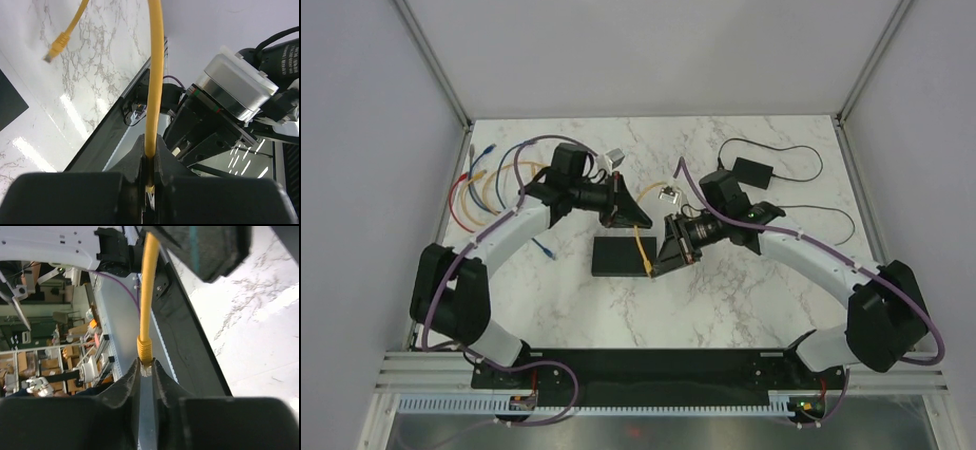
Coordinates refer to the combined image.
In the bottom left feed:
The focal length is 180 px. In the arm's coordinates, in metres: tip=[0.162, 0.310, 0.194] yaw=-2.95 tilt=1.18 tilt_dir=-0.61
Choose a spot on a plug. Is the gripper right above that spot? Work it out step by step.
Plug: pixel (145, 351)
Where the gripper would land: (267, 343)
Gap right in the image ≈ 0.013 m (as if seen from straight overhead; perspective puts the point's pixel left of the landing spot)
Gap up in the image ≈ 0.014 m (as if seen from straight overhead; perspective puts the point's pixel below the landing spot)
Image right, in the arm's axes = (cos(yaw), sin(yaw)) = (cos(-2.95), sin(-2.95)) = (-0.982, -0.190)
Image up, in the arm's axes = (-sin(yaw), cos(yaw)) = (0.190, -0.982)
Move = gap right × image right + gap up × image up = 0.013 × (-0.982, -0.190) + 0.014 × (0.190, -0.982) = (-0.010, -0.016) m
New position = tip + move = (0.162, 0.310) + (-0.010, -0.016) = (0.152, 0.294) m
Length of the move = √((-0.010)² + (-0.016)²) = 0.019 m
Lined up (within 0.02 m)? 0.019 < 0.02, so yes
